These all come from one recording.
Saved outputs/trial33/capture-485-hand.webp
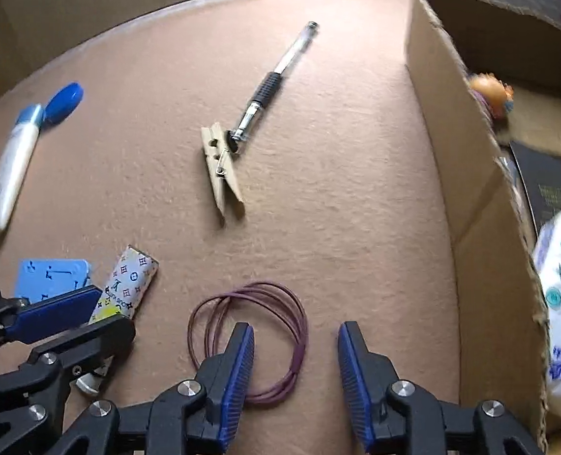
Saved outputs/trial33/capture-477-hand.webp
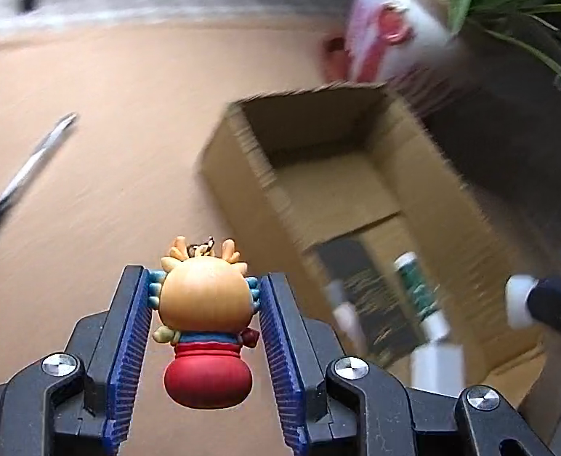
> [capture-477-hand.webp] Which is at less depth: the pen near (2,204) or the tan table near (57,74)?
The pen.
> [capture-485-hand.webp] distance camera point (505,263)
Around 0.076 meters.
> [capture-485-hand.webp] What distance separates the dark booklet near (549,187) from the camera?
Around 0.125 meters.
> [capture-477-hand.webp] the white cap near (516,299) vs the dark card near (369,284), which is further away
The dark card.
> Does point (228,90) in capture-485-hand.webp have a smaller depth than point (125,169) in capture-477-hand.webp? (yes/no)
Yes.
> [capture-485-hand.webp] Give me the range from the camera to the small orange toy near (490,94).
Around 0.136 meters.
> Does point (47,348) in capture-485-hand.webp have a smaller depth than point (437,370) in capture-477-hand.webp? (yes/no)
Yes.
